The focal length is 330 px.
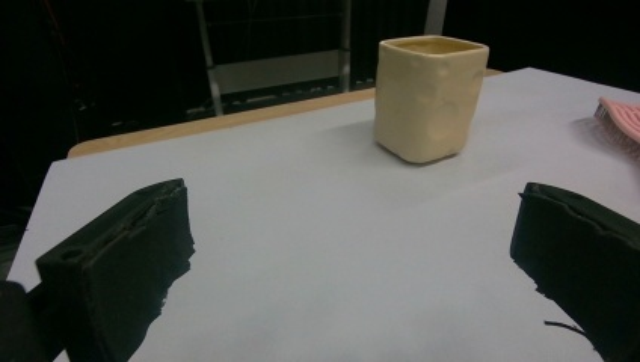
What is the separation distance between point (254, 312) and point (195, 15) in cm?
164.7

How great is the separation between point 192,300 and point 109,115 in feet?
5.790

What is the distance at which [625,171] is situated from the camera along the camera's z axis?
329mm

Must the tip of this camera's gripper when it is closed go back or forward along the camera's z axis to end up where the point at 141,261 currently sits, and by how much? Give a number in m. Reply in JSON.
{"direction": "back", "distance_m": 0.046}

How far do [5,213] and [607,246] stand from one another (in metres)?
1.673

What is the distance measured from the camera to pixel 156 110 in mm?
1619

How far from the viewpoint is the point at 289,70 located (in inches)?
70.72

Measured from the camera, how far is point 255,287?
8.48 inches

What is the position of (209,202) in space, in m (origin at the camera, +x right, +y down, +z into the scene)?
(-0.099, 0.019, 0.293)

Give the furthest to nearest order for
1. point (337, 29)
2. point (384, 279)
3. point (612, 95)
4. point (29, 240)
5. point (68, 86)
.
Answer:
point (337, 29), point (68, 86), point (612, 95), point (29, 240), point (384, 279)

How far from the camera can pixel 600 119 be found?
41.1 cm

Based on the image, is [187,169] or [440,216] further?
[187,169]

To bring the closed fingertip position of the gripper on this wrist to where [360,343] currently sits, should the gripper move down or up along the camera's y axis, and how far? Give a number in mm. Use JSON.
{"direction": "down", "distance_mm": 83}

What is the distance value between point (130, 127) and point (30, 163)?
1.780 feet

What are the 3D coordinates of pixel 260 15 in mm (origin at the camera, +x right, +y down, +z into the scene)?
(-313, -872, 1714)

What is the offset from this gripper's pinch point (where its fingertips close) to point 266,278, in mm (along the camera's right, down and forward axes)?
(-46, 58, 108)

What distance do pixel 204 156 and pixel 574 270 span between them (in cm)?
35.0

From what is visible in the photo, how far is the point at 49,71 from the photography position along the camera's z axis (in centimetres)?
111.1

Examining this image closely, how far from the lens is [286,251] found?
24.3 cm

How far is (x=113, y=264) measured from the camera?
0.060 m

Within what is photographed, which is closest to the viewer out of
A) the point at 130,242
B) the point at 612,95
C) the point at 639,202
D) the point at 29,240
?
the point at 130,242

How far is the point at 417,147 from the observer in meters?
0.327

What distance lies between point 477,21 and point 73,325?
1586mm

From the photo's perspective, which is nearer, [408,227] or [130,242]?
[130,242]

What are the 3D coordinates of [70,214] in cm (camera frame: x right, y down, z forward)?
(-21.5, 2.9, 28.0)

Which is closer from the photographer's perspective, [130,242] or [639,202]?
[130,242]

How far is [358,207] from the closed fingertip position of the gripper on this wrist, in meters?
0.174
